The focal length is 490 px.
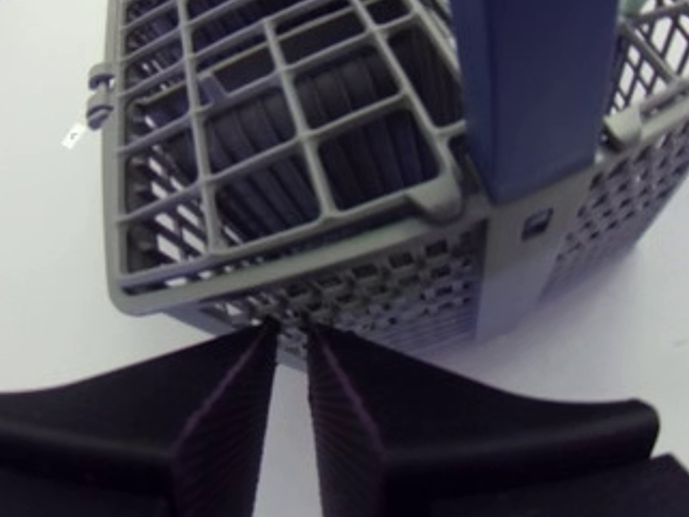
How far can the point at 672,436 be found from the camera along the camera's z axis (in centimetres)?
14.4

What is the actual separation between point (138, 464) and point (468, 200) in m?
0.064

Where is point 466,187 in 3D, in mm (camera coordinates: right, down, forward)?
(21, -12, 80)

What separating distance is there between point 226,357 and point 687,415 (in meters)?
0.170

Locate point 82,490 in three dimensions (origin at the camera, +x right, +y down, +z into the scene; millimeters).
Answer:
(-24, 23, 38)

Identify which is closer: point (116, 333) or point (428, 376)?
point (428, 376)

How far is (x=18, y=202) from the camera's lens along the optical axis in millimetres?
271

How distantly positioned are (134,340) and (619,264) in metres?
0.214

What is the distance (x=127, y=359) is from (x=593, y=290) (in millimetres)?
203

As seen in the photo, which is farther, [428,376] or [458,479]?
[428,376]

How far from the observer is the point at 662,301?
0.162m

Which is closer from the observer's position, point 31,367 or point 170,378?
point 170,378

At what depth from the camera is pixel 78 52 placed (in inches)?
12.52

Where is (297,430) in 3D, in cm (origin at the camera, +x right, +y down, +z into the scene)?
(-1.7, 6.7, 18.1)

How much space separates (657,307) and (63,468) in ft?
0.637

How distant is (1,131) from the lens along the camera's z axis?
12.22 inches

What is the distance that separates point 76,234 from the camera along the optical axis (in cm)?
24.6

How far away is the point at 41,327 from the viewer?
22.9 centimetres

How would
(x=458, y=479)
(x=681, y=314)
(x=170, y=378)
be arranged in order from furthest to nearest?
(x=681, y=314), (x=170, y=378), (x=458, y=479)

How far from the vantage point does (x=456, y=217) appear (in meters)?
0.079

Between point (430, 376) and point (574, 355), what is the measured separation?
0.401ft

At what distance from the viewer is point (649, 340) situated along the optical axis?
0.523ft

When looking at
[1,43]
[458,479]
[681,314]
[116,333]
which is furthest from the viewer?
[1,43]
